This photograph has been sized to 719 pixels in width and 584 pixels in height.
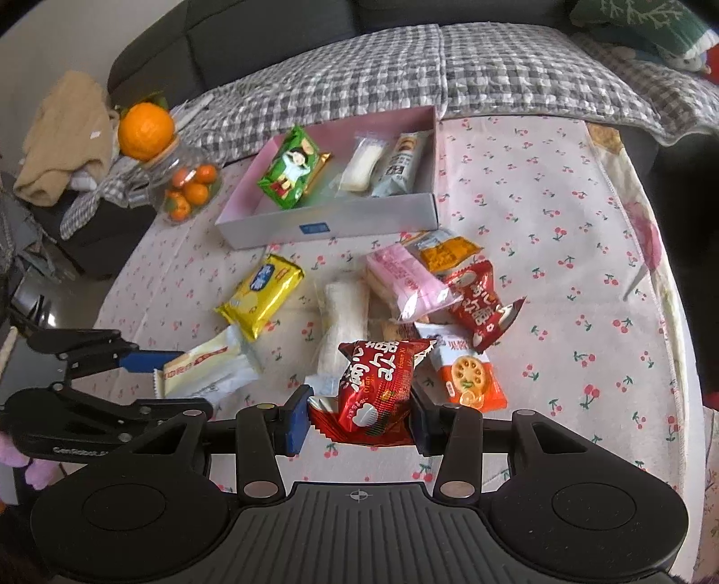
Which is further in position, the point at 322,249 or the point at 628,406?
the point at 322,249

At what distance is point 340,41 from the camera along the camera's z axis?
2.320ft

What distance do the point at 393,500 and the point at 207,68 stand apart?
1.252 metres

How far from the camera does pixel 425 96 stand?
392 mm

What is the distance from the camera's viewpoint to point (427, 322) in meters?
0.243

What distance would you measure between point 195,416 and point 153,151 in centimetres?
51.1

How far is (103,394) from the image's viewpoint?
0.348m

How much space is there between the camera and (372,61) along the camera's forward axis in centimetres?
47.5

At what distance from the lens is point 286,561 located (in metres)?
0.039

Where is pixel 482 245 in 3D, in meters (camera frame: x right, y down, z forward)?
(0.110, -0.059, 0.285)

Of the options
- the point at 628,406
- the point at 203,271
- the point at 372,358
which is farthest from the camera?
the point at 203,271

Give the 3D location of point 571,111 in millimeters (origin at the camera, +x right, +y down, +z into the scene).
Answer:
(283, -267, 323)

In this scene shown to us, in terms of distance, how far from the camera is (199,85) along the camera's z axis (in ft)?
2.842

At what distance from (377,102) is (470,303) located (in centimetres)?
35.3

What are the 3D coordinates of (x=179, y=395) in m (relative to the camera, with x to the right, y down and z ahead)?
(-0.122, 0.057, 0.199)

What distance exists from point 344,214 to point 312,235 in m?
0.049

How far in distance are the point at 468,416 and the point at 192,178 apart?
0.556 metres

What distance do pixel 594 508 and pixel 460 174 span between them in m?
0.368

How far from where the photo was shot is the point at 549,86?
13.05 inches

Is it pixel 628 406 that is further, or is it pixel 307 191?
pixel 307 191

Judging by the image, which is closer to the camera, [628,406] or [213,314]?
[628,406]

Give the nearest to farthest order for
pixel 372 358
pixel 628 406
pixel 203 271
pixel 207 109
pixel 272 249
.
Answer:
1. pixel 372 358
2. pixel 628 406
3. pixel 272 249
4. pixel 203 271
5. pixel 207 109

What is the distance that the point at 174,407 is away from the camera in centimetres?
17.9
